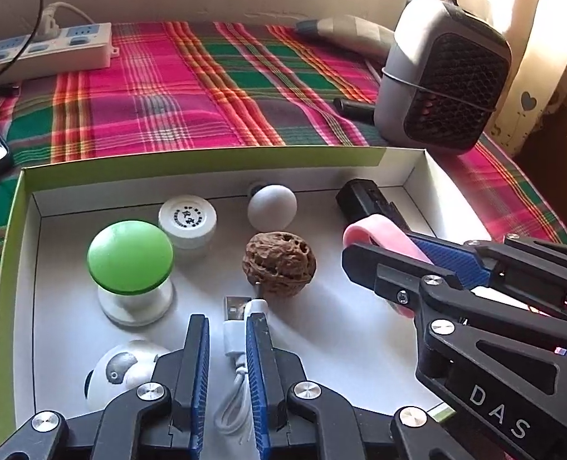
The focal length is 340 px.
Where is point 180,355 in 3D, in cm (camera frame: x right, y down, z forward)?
(-2.9, 3.6, 9.1)

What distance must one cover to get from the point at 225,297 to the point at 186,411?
3.22 inches

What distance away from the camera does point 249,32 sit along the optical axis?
39.7cm

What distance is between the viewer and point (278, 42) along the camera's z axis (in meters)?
0.39

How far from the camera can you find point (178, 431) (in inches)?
2.57

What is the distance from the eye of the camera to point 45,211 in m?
0.14

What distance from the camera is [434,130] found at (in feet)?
0.86

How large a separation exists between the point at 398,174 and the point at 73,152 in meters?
0.22

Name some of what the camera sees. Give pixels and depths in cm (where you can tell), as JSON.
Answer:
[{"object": "coiled white USB cable", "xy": [239, 362]}, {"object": "walnut", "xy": [278, 263], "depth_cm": 14.1}, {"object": "box", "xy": [15, 243], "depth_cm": 10.7}]

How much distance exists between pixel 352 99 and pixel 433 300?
0.27m

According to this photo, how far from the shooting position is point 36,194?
0.13m

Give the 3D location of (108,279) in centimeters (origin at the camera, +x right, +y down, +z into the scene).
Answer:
(-6.0, 1.7, 10.7)

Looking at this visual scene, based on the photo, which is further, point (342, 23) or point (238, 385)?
point (342, 23)

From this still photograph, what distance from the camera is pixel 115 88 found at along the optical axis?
0.24 m

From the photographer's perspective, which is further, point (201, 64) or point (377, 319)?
point (201, 64)

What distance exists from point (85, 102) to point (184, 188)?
12.7cm

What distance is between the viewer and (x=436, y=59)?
215 millimetres

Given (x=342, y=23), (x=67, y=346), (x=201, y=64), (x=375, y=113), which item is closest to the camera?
(x=67, y=346)
